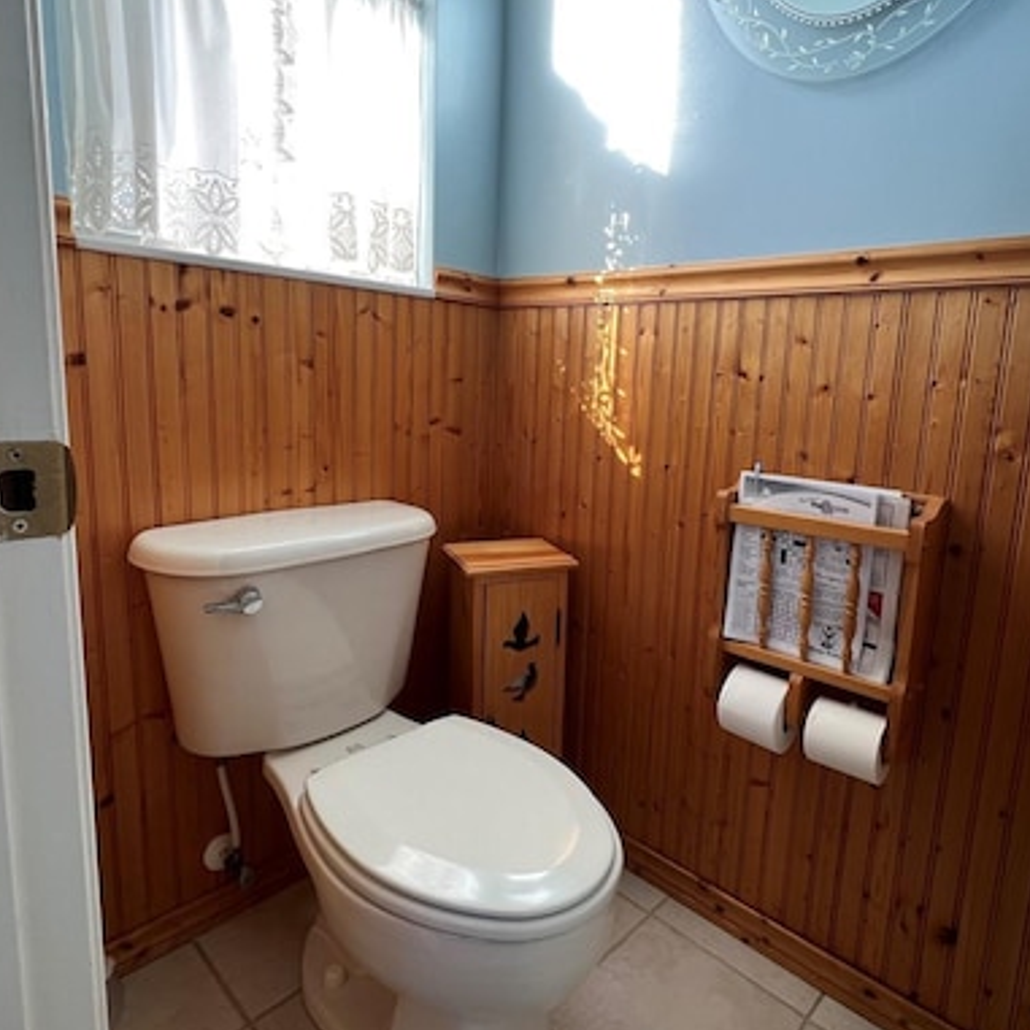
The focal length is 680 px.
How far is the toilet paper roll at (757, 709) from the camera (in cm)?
113.3
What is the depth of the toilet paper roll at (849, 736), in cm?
105.0
